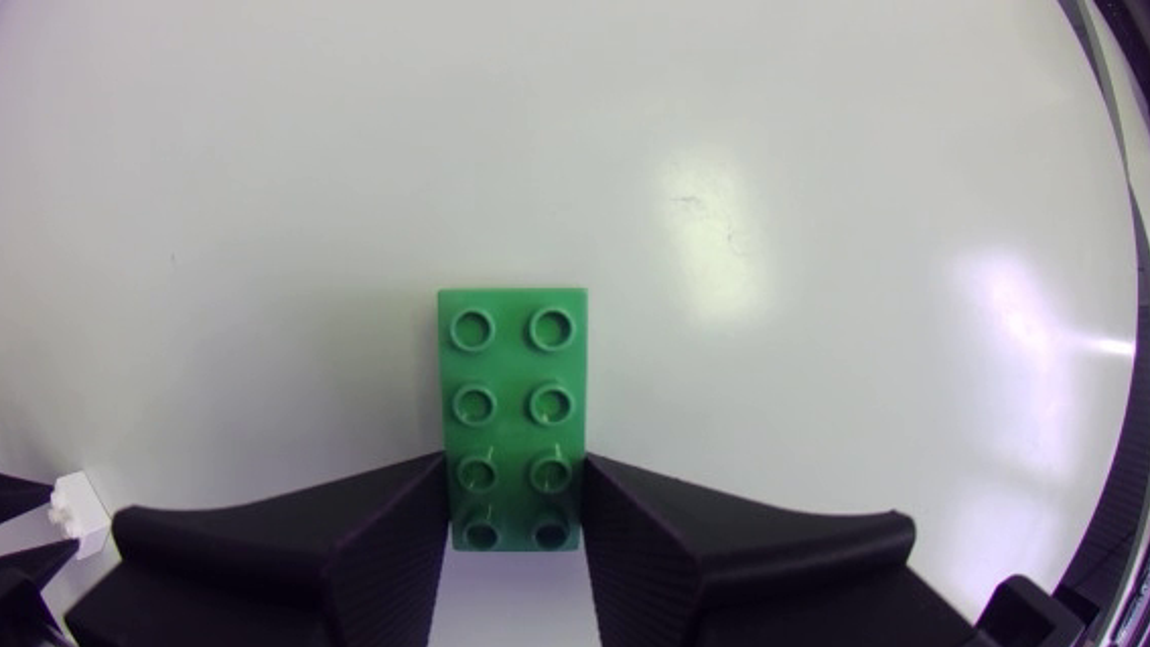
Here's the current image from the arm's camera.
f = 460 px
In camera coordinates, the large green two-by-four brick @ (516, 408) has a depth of 11 cm.
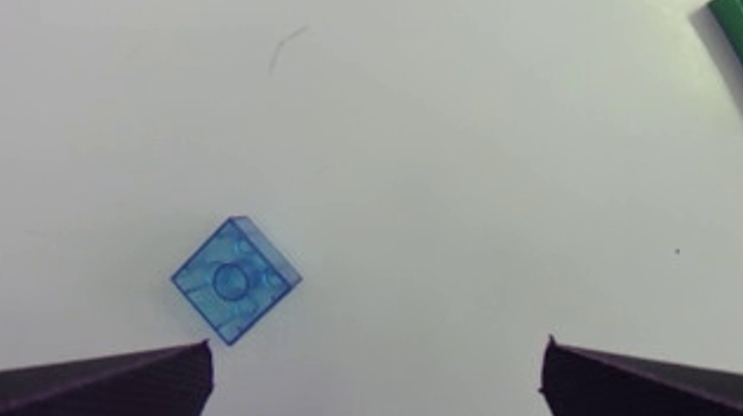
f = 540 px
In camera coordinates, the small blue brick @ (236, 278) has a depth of 17 cm.
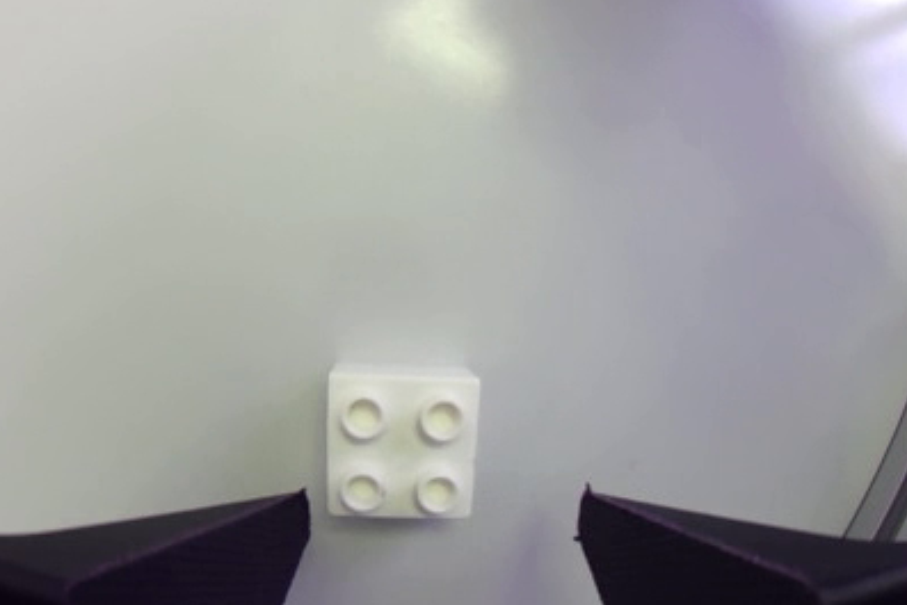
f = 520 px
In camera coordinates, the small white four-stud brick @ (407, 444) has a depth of 12 cm.
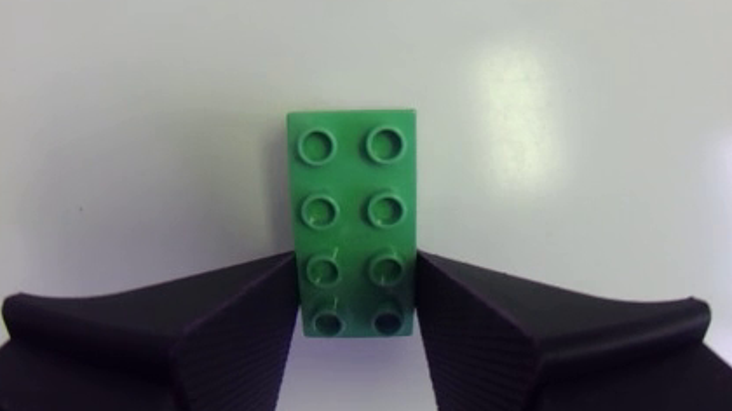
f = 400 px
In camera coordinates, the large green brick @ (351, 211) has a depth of 10 cm.
